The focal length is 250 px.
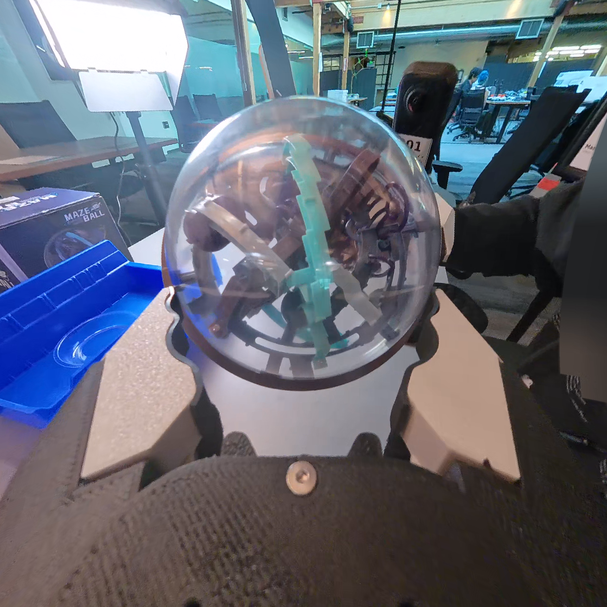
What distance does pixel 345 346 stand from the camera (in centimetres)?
11.7

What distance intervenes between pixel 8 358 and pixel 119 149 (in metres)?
1.867

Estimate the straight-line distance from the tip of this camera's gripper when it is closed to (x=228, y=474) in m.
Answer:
0.114

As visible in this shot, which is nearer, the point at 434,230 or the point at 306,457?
the point at 306,457

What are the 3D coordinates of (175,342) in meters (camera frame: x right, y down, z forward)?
(-0.047, 0.014, 0.094)

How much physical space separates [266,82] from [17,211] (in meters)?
0.953

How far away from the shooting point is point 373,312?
0.115 meters

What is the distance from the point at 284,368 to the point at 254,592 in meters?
0.082

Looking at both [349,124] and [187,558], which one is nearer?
[187,558]

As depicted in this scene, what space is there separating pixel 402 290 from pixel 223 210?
87 mm

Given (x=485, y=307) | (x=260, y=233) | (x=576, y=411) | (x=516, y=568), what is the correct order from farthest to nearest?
(x=485, y=307)
(x=576, y=411)
(x=260, y=233)
(x=516, y=568)

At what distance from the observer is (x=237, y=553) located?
0.041 metres

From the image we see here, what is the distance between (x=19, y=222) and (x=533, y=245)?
0.728m

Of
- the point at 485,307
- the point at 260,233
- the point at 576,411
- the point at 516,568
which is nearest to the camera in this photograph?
the point at 516,568

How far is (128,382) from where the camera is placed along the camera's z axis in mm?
74

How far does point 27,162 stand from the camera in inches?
53.16

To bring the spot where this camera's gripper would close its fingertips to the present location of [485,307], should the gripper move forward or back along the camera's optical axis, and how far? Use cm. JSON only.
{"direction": "forward", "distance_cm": 139.6}

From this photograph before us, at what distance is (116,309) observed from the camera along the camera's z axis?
1.508 feet

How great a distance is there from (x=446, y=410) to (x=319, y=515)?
4.2 centimetres

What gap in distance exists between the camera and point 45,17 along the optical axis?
0.371 metres

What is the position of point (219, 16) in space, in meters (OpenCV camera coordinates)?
(-1.591, -5.458, 4.845)

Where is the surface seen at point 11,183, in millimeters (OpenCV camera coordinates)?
(-1670, -687, 1458)

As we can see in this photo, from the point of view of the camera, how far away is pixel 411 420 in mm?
68

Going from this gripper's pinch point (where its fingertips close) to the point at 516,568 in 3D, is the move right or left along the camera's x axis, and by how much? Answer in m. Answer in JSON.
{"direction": "right", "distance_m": 0.033}

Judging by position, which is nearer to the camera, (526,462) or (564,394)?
(526,462)

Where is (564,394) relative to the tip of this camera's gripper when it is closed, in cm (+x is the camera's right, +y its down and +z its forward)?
(24.2, 9.9, 8.4)

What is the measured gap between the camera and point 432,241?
11.6 cm
